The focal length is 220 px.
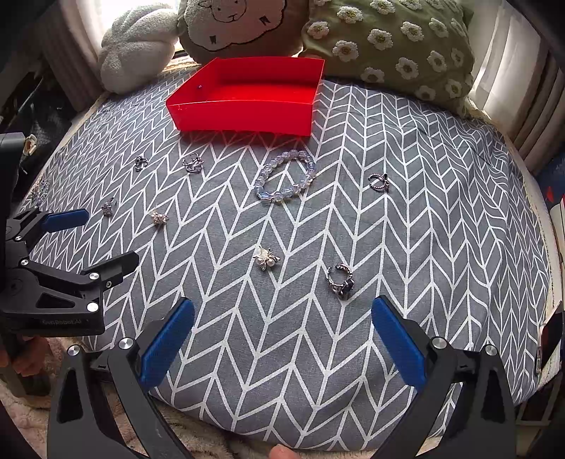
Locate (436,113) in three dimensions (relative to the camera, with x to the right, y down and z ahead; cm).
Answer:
(30.0, -23.5, 28.9)

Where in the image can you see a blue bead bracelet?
(286,176)

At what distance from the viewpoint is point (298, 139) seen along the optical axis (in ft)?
0.833

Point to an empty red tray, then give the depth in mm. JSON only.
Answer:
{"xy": [244, 116], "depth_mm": 240}

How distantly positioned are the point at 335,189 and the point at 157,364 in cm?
21.1

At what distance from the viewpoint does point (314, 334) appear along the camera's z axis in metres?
0.158

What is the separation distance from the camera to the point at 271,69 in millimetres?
311

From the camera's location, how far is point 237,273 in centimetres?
18.4

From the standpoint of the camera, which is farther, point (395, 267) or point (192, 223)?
point (192, 223)

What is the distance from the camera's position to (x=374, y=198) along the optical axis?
0.699ft

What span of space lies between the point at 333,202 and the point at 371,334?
0.130m

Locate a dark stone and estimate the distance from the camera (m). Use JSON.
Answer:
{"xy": [339, 281], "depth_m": 0.177}

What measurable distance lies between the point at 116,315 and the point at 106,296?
0.028 meters

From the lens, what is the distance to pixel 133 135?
0.298 meters

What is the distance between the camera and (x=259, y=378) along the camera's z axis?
0.142 metres

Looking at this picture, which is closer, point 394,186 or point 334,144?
point 394,186

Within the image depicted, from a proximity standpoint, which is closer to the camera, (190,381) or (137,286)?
(190,381)

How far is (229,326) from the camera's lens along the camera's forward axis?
0.536ft

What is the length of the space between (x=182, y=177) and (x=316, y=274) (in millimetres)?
190

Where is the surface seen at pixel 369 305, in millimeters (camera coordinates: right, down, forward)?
(75, 60, 166)
